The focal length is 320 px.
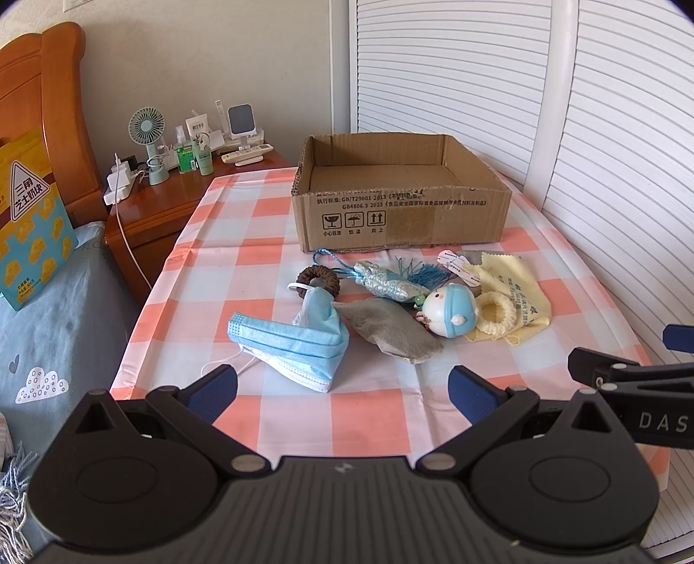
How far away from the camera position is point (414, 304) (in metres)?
0.303

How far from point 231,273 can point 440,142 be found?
42.7cm

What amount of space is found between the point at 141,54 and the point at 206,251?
813 millimetres

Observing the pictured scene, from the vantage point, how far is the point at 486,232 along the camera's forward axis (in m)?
0.369

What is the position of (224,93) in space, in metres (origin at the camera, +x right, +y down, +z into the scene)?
(-0.379, -0.630, 0.840)

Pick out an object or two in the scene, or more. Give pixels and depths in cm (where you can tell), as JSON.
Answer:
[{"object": "cardboard box", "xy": [401, 217], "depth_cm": 35.0}, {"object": "patterned sachet", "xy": [382, 282], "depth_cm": 29.2}, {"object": "brown ring", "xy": [319, 281]}, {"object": "grey pouch", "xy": [391, 329], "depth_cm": 25.7}, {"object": "tabletop", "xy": [278, 416], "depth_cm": 23.5}, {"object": "blue face mask", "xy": [299, 342], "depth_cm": 22.9}]

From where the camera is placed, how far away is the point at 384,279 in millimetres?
291

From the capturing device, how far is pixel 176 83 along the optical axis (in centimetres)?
74.2

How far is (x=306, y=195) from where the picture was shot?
12.80 inches

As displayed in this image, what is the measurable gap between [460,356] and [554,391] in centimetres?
9.5

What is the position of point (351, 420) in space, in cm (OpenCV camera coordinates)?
(0.7, 9.7, 23.1)

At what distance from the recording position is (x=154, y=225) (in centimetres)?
60.4

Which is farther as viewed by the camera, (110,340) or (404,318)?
(110,340)

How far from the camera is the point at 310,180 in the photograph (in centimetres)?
49.9

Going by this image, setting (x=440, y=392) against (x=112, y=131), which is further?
(x=112, y=131)

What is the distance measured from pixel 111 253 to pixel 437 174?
2.422 ft

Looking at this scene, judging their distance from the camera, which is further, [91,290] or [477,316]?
[91,290]

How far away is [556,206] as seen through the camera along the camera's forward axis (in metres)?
0.466
